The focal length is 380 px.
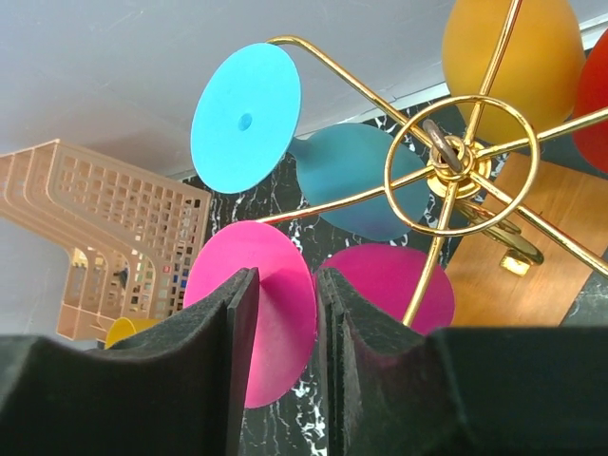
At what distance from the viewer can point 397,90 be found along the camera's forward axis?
1.705 ft

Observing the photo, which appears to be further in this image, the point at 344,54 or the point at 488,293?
the point at 344,54

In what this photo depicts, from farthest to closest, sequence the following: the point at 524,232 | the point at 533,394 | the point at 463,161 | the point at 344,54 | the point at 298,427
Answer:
1. the point at 298,427
2. the point at 344,54
3. the point at 524,232
4. the point at 463,161
5. the point at 533,394

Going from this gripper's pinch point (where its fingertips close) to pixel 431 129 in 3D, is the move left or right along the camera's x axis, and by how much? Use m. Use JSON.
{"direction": "right", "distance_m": 0.050}

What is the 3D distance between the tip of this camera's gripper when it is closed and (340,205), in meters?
0.042

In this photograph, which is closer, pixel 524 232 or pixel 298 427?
pixel 524 232

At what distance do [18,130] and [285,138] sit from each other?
2.389ft

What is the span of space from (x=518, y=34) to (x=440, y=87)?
308mm

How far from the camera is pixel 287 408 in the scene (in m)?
0.534

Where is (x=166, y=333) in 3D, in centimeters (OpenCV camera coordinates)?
(-2.9, 2.1, 7.8)

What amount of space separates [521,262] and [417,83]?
272 millimetres

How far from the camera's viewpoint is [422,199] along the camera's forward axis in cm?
28.0

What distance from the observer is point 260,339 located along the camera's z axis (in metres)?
0.146

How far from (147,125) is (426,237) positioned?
0.498 meters

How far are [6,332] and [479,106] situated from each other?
36.86 inches

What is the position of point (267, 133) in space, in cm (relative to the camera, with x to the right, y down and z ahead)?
(-1.7, -4.6, 17.4)

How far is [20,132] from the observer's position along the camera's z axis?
671 millimetres

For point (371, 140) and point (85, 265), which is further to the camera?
point (85, 265)

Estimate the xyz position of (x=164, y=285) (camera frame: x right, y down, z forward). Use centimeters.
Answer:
(-24.1, 9.3, 64.3)

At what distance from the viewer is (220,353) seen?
0.285 ft

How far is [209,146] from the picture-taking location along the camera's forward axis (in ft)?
0.643

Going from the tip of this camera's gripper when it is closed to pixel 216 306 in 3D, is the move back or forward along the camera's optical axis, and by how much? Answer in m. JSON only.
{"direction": "back", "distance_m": 0.053}

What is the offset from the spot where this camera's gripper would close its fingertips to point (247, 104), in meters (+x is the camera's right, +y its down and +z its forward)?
(-0.021, -0.080, 0.037)

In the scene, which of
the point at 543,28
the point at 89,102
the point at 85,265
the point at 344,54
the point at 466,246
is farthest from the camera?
the point at 85,265

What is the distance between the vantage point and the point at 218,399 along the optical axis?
0.082m

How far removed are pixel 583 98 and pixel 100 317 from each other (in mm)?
771

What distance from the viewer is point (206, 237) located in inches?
27.78
